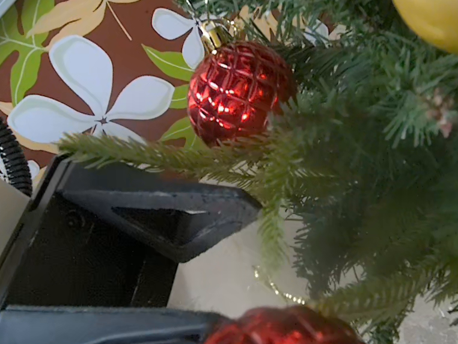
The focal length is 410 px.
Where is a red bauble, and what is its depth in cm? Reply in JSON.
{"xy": [241, 82], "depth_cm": 18.1}
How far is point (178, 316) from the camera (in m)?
0.121
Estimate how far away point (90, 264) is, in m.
0.169
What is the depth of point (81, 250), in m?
0.166
